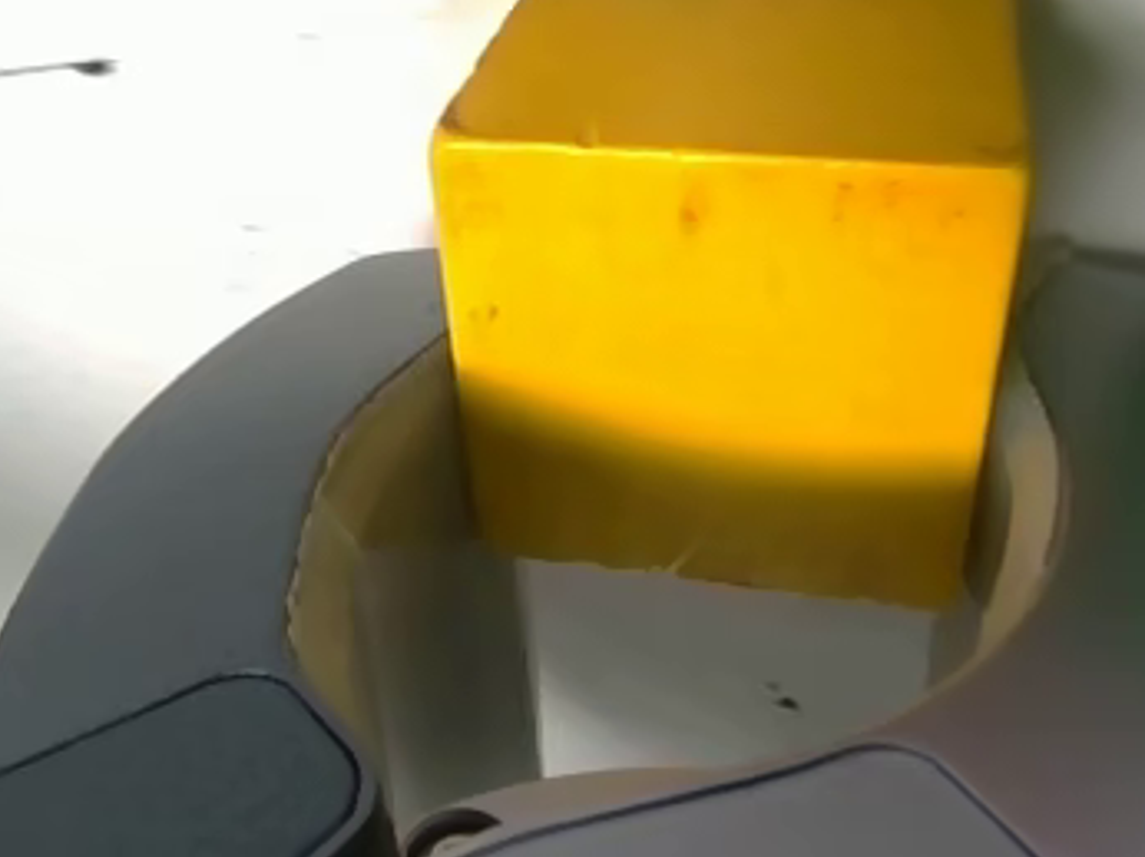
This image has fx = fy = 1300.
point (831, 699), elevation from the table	0.0 cm.
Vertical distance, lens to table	12.2 cm.
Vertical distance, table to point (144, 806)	8.9 cm.
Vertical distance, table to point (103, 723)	8.5 cm.
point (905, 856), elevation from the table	8.5 cm.
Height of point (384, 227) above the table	0.0 cm.
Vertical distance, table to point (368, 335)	4.3 cm.
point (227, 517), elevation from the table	6.7 cm.
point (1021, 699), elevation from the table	7.3 cm.
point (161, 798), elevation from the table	8.8 cm.
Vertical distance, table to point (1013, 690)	7.2 cm.
